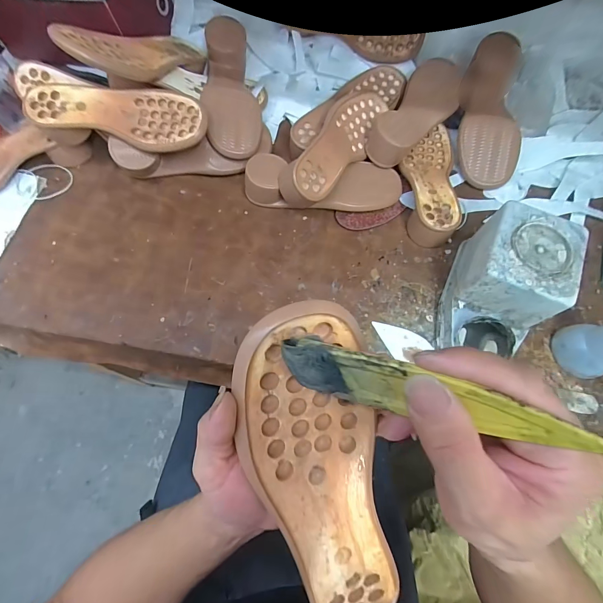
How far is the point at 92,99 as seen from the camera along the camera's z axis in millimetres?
456

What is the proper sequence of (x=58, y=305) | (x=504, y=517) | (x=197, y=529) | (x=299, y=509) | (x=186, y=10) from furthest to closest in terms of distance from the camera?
(x=186, y=10) > (x=58, y=305) > (x=197, y=529) > (x=299, y=509) > (x=504, y=517)

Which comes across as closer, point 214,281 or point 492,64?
point 214,281

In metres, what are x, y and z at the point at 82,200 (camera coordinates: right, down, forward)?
(-0.341, -0.157, 0.510)

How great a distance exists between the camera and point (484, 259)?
380mm

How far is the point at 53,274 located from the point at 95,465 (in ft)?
2.578

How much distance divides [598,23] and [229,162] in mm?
638

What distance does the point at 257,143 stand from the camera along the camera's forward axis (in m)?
0.517

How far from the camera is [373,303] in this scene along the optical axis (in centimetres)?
46.6

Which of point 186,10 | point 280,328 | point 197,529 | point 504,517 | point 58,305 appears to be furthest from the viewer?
point 186,10

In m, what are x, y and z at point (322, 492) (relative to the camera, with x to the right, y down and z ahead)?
(0.014, 0.125, 0.215)

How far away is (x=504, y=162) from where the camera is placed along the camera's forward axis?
0.521 metres

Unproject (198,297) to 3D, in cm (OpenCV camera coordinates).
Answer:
(-14.5, -0.5, 46.3)

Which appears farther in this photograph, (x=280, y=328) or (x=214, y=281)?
(x=214, y=281)

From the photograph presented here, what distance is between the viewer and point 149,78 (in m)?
0.465

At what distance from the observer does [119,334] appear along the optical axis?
442 mm

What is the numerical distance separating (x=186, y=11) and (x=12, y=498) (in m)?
1.329

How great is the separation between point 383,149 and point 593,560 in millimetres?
625

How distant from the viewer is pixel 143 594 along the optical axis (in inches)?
10.15

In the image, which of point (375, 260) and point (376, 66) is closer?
point (375, 260)

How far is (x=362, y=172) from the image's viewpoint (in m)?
0.694

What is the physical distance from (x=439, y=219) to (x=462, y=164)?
14.6 cm

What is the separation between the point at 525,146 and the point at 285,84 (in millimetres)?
420
